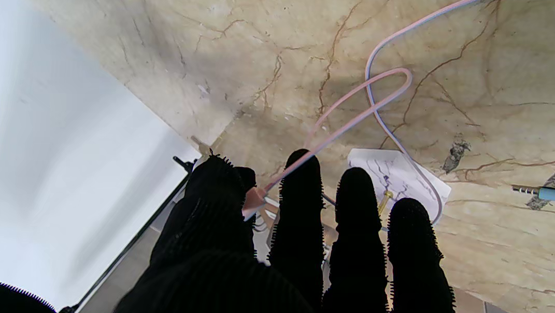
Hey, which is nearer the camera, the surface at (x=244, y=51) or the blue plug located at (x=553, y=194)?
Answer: The blue plug located at (x=553, y=194)
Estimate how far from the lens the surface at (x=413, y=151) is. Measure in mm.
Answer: 213 mm
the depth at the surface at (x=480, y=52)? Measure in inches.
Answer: 4.8 in
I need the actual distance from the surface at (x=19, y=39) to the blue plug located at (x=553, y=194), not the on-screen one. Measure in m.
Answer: 1.654 m
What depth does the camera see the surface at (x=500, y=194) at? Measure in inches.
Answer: 7.4 in
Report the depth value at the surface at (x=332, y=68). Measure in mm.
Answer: 193 mm
